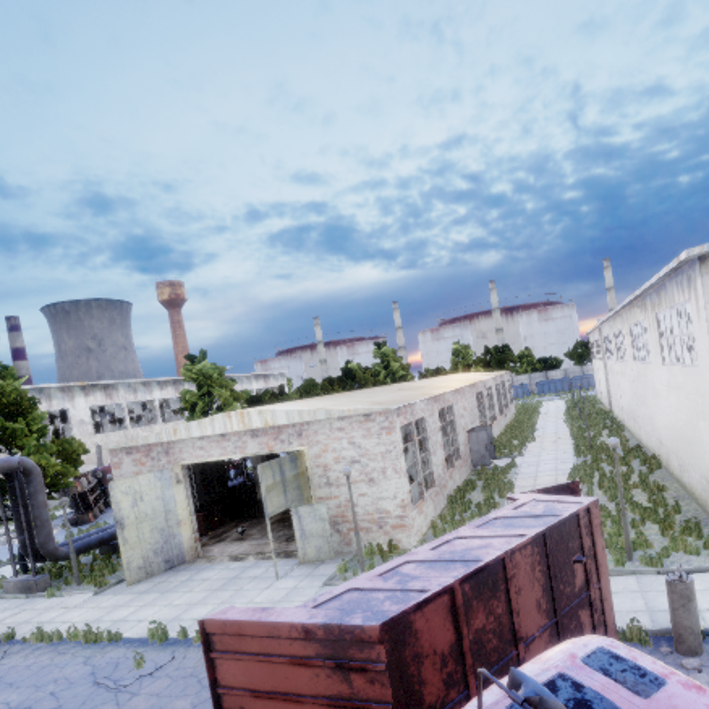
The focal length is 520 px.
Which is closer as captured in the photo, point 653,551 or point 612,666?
point 612,666

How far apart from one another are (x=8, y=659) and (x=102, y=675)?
4.11m

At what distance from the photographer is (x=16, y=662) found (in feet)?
46.6

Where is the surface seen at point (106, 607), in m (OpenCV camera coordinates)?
(-8.18, 8.52, 17.31)

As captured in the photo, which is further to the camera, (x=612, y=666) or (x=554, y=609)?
(x=554, y=609)

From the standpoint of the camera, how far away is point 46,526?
21.3 m

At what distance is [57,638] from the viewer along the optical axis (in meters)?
15.1

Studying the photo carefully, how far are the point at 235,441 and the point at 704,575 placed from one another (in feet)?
52.2

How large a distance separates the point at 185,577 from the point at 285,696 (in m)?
14.4

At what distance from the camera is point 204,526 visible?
2476 cm

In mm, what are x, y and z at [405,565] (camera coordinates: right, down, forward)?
(788, 3244, 7546)

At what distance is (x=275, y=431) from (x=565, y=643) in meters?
15.9

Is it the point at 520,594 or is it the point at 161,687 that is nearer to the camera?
the point at 520,594

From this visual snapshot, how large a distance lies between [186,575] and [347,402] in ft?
29.2

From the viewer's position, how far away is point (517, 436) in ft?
127

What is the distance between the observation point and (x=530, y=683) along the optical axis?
3358 millimetres

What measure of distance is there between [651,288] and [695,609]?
14664 millimetres

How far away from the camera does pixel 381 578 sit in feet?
23.4

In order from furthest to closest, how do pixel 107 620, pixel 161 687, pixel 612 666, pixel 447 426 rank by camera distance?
1. pixel 447 426
2. pixel 107 620
3. pixel 161 687
4. pixel 612 666

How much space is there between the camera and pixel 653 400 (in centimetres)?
2274

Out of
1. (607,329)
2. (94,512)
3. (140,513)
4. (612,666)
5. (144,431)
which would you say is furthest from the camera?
(144,431)

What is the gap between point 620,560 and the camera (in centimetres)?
1290

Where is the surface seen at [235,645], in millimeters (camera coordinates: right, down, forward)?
(-1563, 3889, 6702)
